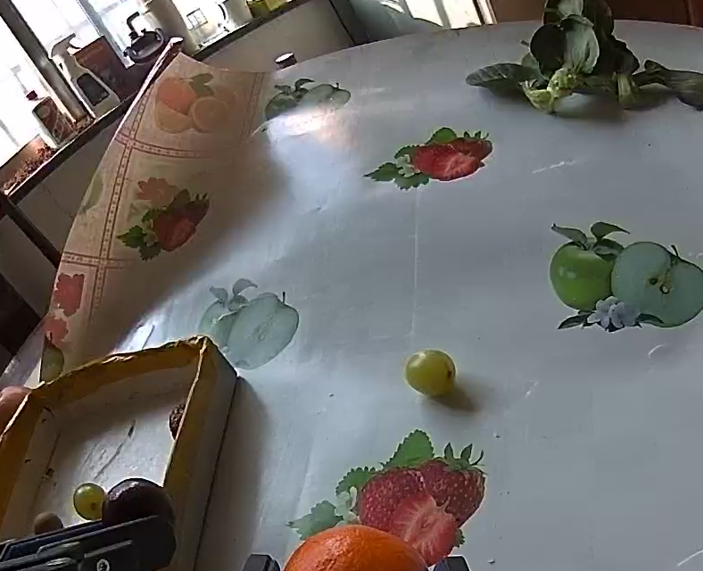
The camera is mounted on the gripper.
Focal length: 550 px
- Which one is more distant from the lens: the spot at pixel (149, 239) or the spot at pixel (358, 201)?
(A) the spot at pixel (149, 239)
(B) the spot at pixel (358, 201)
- (A) the spot at pixel (149, 239)
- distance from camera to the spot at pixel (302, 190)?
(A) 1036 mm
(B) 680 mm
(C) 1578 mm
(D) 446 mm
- (D) 446 mm
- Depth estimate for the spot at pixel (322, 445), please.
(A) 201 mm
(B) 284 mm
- (B) 284 mm
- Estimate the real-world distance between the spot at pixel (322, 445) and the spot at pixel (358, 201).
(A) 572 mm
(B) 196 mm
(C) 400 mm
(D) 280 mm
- (B) 196 mm
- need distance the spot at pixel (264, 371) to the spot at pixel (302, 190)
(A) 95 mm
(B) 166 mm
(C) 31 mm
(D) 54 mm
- (B) 166 mm
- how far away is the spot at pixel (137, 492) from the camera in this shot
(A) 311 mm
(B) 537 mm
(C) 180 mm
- (C) 180 mm
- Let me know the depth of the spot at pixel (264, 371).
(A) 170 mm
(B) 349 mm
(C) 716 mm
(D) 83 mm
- (B) 349 mm
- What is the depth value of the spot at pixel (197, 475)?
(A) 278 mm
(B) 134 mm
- (A) 278 mm
